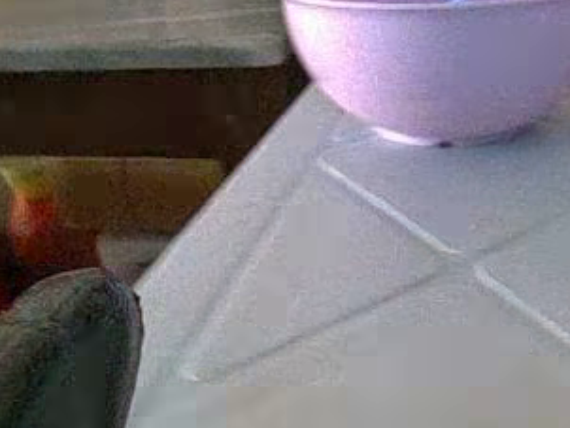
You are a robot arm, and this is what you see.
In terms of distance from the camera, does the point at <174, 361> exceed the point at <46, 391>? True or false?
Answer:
true
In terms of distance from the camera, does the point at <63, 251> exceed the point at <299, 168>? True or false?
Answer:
true
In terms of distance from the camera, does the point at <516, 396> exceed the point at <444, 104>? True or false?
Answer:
false
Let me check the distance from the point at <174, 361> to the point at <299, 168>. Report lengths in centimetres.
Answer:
approximately 13.2 cm
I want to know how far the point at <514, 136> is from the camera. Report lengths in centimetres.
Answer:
approximately 31.6 cm
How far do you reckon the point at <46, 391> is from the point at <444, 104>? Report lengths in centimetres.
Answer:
approximately 24.3 cm
